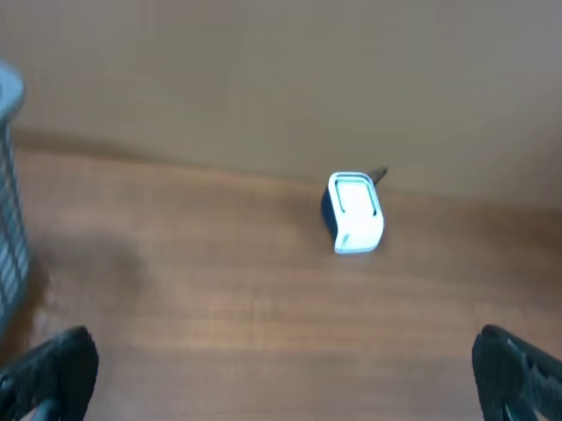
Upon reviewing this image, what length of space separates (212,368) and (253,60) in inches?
18.61

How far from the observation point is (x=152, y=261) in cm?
58.8

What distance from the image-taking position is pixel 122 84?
0.643 m

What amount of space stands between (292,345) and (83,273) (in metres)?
0.317

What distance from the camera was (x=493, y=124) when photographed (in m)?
0.735

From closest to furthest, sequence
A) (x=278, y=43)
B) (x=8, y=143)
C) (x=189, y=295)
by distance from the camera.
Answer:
(x=8, y=143), (x=189, y=295), (x=278, y=43)

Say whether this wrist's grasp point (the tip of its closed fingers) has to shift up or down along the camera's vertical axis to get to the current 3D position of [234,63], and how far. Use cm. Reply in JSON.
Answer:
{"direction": "up", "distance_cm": 27.6}

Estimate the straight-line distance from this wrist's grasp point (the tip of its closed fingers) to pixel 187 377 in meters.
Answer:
0.433

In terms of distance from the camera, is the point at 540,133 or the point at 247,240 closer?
the point at 247,240

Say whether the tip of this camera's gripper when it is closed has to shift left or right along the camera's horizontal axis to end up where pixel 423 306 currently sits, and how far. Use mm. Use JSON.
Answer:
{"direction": "right", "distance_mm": 234}

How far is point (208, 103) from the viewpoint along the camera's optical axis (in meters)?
0.676

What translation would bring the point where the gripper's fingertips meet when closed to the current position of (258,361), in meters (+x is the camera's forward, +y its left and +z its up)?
(0.409, 0.031, -0.168)

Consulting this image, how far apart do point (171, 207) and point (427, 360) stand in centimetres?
48.3

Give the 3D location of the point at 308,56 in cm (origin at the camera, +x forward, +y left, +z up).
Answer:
(62.3, -4.5, 25.3)

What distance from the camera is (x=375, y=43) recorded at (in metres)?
0.613

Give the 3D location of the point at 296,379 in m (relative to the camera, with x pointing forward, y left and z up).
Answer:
(0.496, -0.021, -0.222)

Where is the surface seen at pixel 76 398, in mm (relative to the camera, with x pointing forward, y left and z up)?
(88, 47, -44)

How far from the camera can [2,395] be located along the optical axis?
0.219ft

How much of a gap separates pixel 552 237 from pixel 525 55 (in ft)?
1.377

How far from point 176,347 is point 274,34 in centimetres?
48.4

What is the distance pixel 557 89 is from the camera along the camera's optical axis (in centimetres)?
68.5

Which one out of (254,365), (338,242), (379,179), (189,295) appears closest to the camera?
(254,365)

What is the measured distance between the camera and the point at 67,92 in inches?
25.52

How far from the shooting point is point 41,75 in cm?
62.5

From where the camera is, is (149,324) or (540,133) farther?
(540,133)

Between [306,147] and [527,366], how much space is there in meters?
0.700

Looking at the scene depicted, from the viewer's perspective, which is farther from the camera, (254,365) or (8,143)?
(254,365)
